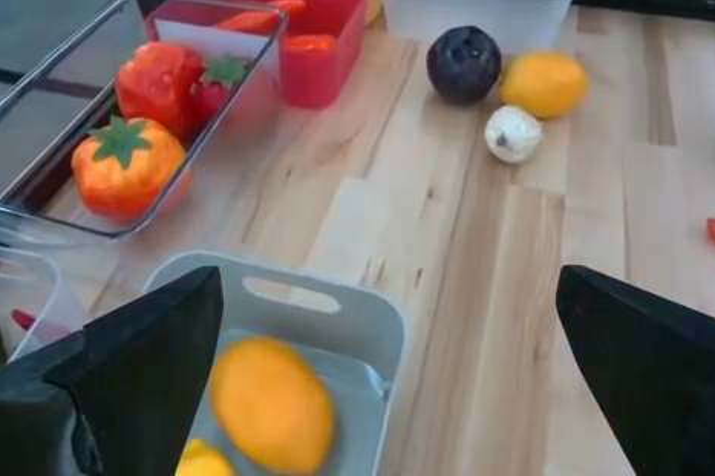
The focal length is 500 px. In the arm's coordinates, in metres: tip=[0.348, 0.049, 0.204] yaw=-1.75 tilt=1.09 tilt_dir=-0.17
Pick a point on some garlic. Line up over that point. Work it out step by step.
Garlic: at (512, 132)
Going straight down, the gripper lands: below the picture
Error right in the picture ≈ 0.119 m
Error up in the picture ≈ 0.248 m
Picture right, in the arm's axes = (cos(yaw), sin(yaw)) = (cos(-1.75), sin(-1.75)) = (-0.178, -0.984)
Picture up, in the arm's axes = (-sin(yaw), cos(yaw)) = (0.984, -0.178)
Move = error right * picture right + error up * picture up = 0.119 * (-0.178, -0.984) + 0.248 * (0.984, -0.178) = (0.223, -0.161) m
Target = tip + move = (0.348, 0.049) + (0.223, -0.161) = (0.571, -0.112) m
Distance to move = sqrt(0.223^2 + (-0.161)^2) = 0.275 m
Lined up to begin with (within 0.02 m)? 0.275 >= 0.02, so no
